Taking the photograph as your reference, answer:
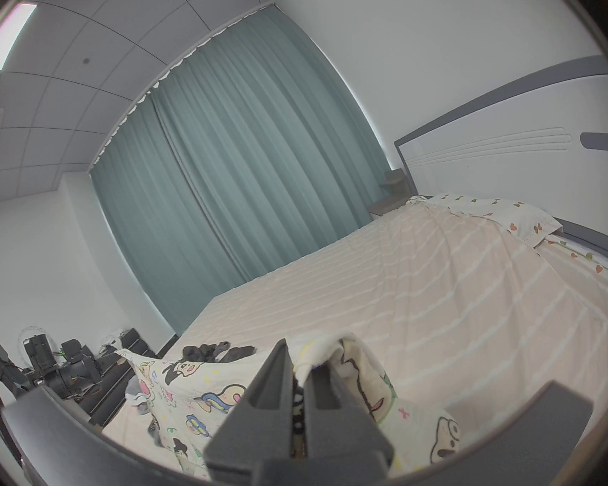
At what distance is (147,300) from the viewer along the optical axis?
197.2cm

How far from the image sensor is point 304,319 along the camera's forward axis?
68.0 centimetres

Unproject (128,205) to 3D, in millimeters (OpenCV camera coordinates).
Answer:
(-2186, -479, 1683)

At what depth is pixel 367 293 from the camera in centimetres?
63.0

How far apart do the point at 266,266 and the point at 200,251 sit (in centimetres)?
75.7

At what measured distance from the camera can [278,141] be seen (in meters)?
1.483

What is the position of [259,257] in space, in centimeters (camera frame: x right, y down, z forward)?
(-44.3, 14.4, 179.1)

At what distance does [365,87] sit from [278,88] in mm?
771

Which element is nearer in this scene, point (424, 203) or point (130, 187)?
point (424, 203)

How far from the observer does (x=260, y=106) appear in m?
1.392

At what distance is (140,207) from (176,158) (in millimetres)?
801

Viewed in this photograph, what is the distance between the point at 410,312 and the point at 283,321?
0.497m

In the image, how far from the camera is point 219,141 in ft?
4.885

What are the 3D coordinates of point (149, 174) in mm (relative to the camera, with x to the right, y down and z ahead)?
(-1733, -776, 1580)

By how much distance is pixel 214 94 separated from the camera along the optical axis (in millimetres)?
1356

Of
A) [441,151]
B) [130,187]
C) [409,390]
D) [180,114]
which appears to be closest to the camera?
[409,390]

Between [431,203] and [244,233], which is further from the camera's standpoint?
[244,233]

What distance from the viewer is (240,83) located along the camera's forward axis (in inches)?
52.12

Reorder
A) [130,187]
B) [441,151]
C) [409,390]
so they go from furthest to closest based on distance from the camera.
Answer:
[130,187]
[441,151]
[409,390]

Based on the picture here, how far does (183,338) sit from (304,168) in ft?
5.416

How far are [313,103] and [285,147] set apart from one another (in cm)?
47.5

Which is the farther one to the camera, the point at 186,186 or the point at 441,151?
the point at 186,186

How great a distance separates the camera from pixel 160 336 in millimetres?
1908
